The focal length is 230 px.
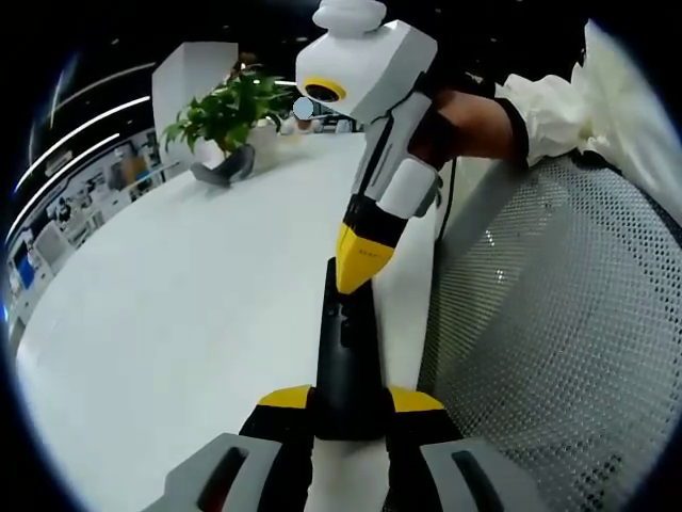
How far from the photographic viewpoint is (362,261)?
0.131m

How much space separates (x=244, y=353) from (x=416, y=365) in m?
0.121

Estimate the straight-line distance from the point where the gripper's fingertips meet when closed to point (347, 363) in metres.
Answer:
0.004

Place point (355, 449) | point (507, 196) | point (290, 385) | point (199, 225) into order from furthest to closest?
1. point (199, 225)
2. point (507, 196)
3. point (290, 385)
4. point (355, 449)

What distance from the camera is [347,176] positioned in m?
0.436

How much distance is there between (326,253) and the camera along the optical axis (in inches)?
9.22

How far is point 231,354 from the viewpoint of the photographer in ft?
0.467

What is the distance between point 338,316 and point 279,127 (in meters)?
0.618

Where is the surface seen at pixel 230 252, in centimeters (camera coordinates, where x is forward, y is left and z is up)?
(24.1, 14.6, 2.5)

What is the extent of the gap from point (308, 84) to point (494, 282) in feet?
0.587

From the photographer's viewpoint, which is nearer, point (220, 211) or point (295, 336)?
point (295, 336)

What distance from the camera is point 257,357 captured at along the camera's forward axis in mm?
143

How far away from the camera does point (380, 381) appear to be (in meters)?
0.127

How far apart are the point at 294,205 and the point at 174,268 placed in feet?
0.665

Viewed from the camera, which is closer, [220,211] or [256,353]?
[256,353]

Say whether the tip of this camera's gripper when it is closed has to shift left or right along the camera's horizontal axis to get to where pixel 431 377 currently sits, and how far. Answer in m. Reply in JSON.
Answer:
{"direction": "right", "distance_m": 0.057}

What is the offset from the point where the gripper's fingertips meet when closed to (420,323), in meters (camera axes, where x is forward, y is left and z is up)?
(0.040, -0.054, 0.012)

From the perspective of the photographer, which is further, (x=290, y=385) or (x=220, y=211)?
(x=220, y=211)

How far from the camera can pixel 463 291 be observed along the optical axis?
16.9cm

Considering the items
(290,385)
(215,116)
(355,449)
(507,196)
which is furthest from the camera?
(215,116)

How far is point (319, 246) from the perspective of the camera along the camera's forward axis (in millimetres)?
244

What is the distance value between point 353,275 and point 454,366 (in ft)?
0.308

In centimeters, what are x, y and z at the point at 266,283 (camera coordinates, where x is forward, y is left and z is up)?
(20.1, 8.0, -0.9)

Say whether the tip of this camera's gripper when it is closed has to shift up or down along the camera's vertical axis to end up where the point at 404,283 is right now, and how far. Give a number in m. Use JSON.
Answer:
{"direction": "up", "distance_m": 0.042}

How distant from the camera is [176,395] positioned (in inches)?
4.31

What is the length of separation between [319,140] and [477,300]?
1.047m

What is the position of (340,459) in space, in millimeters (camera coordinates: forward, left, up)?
(93, 7, -102)
